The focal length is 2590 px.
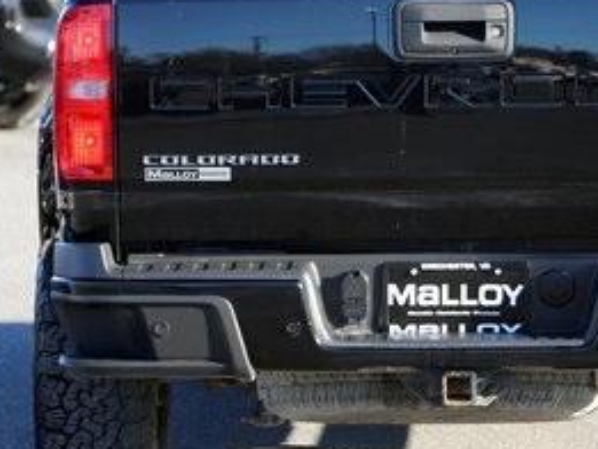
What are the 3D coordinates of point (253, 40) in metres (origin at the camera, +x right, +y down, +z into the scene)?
(-0.10, -0.41, 5.73)

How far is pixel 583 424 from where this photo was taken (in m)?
7.87

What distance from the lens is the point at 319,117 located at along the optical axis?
5.75 metres

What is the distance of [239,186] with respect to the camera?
19.0ft

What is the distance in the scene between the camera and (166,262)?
585cm

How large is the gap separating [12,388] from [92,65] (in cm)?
309

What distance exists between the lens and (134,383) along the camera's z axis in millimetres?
6289

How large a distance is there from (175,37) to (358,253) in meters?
0.63

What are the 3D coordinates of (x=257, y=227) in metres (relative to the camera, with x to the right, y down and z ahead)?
(-0.09, 0.01, 5.81)

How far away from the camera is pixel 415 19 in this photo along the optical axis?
570 centimetres

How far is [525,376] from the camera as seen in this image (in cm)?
597

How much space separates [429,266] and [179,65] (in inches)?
28.2

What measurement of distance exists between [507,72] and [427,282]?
51 cm

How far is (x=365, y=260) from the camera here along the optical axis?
19.0ft

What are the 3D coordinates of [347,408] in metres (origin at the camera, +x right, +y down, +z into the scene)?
(0.11, 0.43, 6.07)

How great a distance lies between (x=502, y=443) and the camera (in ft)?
25.0

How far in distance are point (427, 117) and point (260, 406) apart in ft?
2.97

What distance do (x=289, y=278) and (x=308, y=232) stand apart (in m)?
0.13
